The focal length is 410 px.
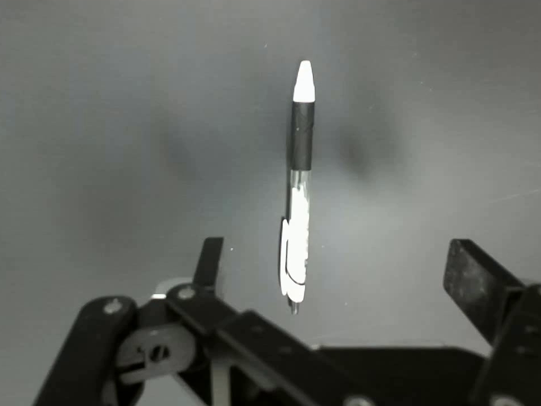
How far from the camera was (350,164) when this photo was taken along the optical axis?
226 mm

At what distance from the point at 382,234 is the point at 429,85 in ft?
0.275

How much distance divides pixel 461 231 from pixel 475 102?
7.2 cm

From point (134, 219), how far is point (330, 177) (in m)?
0.111

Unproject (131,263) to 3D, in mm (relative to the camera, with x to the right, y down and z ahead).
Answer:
(-80, 35, 235)

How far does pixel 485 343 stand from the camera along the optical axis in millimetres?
261

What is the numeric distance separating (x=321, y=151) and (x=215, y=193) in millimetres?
62

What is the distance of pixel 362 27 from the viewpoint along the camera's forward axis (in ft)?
0.679

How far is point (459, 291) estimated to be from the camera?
151 mm

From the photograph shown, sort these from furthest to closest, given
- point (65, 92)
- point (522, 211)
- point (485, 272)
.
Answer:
point (522, 211), point (65, 92), point (485, 272)

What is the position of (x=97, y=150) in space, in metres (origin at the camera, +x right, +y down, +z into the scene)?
(-0.092, -0.028, 0.217)

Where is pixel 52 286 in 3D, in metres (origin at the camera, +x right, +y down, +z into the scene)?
(-0.127, 0.049, 0.237)

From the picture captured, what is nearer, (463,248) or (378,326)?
(463,248)

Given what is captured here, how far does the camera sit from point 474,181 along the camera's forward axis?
23.2 centimetres

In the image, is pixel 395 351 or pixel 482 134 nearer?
pixel 395 351

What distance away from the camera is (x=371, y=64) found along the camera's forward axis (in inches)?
8.35

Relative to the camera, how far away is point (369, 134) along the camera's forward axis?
222 mm

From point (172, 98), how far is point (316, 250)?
0.377ft

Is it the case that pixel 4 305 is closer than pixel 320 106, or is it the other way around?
pixel 320 106

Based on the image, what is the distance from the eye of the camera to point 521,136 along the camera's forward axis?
0.226m

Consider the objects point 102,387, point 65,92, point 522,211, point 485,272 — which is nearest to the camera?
point 102,387

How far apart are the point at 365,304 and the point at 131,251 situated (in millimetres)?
141

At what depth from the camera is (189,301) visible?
0.109m
